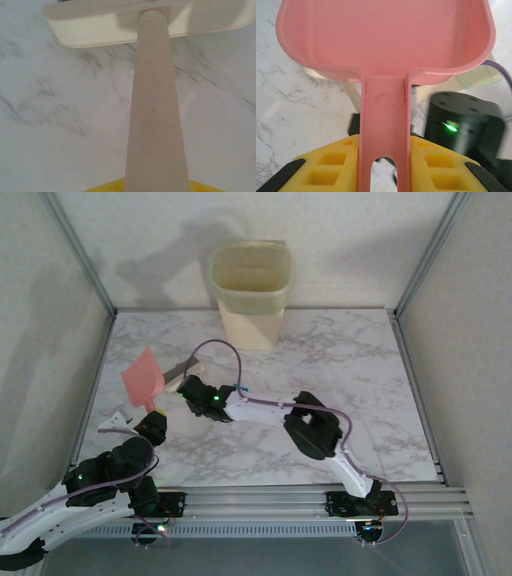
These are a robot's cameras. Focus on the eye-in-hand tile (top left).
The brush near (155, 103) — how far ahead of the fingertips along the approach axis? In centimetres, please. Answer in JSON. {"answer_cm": 1.3}
